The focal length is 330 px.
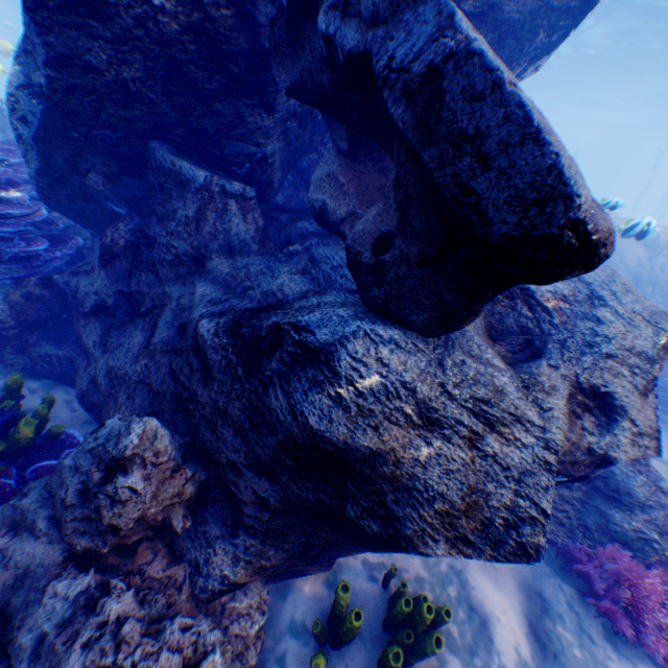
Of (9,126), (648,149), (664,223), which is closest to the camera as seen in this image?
(9,126)

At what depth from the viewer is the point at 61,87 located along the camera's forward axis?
286 cm

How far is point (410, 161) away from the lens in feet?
6.40

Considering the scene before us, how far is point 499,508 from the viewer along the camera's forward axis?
217 centimetres

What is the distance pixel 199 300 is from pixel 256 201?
1.49 m

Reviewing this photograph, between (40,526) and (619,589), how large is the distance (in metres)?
5.62

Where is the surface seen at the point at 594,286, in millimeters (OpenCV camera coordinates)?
(2418, -441, 3102)

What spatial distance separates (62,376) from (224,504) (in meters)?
3.76

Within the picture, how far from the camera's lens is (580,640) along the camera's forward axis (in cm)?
353

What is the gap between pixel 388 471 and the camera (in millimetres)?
2109

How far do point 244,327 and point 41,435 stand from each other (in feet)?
9.37

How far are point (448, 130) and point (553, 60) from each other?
1452 inches

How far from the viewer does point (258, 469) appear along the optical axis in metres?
2.54

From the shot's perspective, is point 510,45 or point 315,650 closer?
point 315,650

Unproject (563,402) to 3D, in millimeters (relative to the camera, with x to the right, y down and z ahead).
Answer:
(1722, 514, 2510)

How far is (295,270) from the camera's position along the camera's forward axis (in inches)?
133

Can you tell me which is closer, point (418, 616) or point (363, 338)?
point (363, 338)

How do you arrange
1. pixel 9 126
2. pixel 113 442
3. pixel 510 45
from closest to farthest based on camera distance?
pixel 113 442 → pixel 510 45 → pixel 9 126

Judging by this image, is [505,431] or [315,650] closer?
[505,431]

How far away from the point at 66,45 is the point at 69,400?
392cm

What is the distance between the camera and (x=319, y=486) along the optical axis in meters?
2.33

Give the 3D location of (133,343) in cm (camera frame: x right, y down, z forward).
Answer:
(-226, 11, 376)

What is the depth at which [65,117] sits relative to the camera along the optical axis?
330 centimetres
